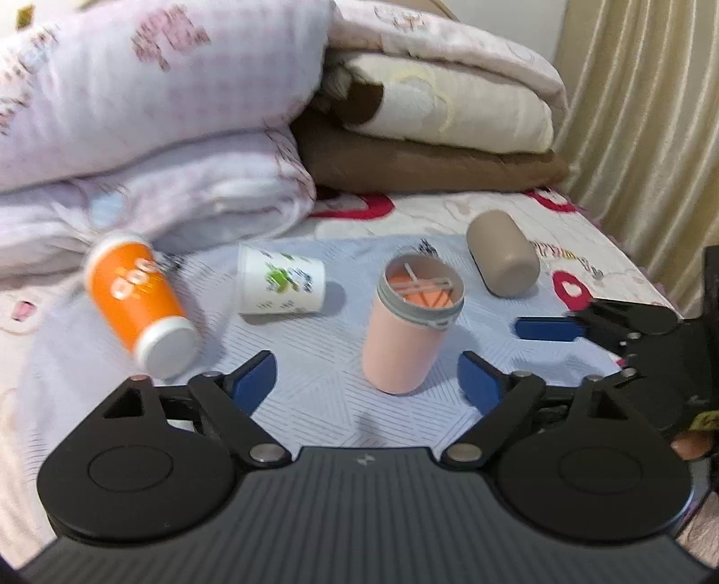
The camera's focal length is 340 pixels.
white printed cup in view: 1
the pink cup range from camera: 22.4 centimeters
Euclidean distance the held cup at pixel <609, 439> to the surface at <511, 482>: not found
can see the taupe cup: 1
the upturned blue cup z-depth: no upturned blue cup visible
distance from the orange cup at pixel <135, 301> to the surface at <221, 431>: 22.9 centimeters
